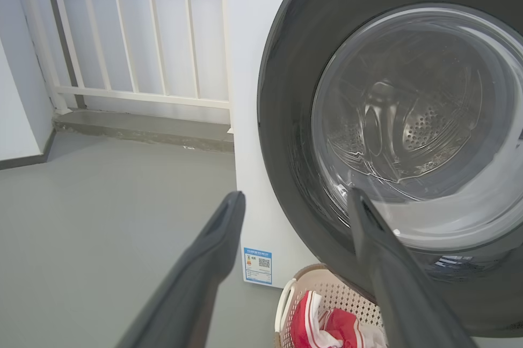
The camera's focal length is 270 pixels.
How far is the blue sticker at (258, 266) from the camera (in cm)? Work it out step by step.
True size ≈ 6.3 cm
Edge pixels: (244, 266), (271, 266)
Size in pixels = 271 − 244 = 27 px
Distance = focal length × true size ÷ size in pixels = 270 × 6.3 ÷ 27 = 63.0 cm
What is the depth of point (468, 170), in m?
0.45
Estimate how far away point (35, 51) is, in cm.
125.9
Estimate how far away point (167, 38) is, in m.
1.23
